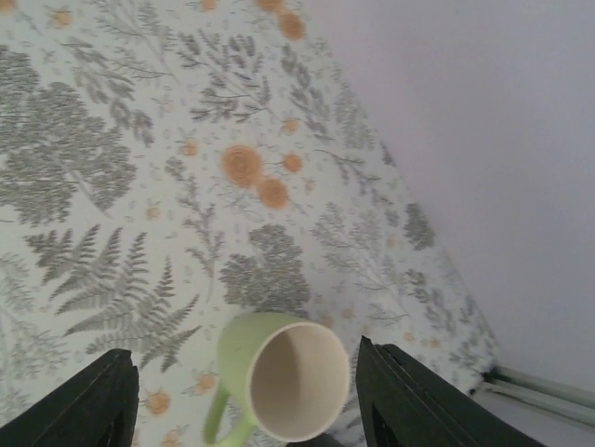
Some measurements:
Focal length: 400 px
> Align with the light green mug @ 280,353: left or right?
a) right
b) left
a
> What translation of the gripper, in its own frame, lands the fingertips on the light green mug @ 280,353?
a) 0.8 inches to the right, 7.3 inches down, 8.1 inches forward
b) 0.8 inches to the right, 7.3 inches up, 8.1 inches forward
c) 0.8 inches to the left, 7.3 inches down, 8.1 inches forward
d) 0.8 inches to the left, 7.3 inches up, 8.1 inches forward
a
